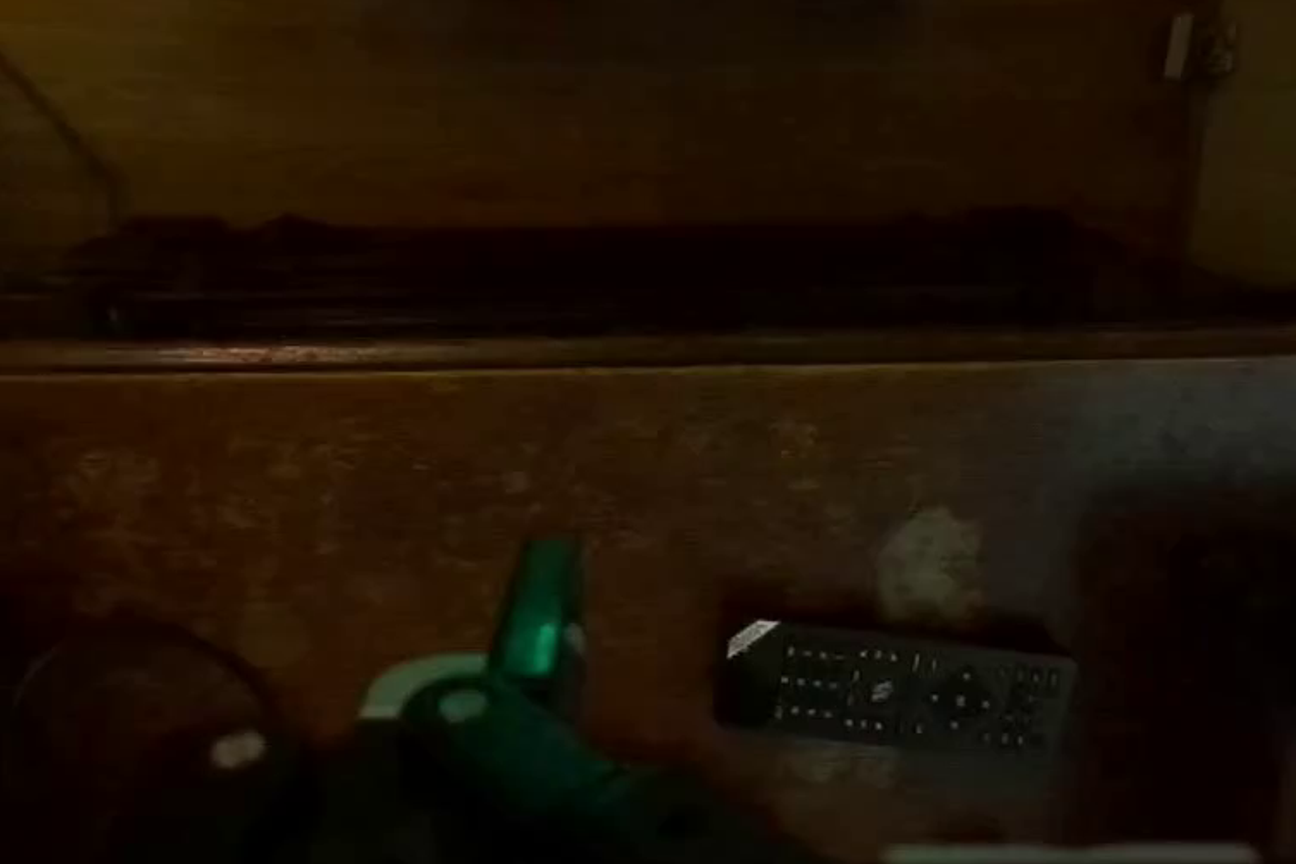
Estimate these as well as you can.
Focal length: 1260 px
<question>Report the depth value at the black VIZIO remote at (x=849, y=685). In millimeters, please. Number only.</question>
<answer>568</answer>
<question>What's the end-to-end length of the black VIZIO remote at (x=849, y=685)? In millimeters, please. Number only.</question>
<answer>158</answer>
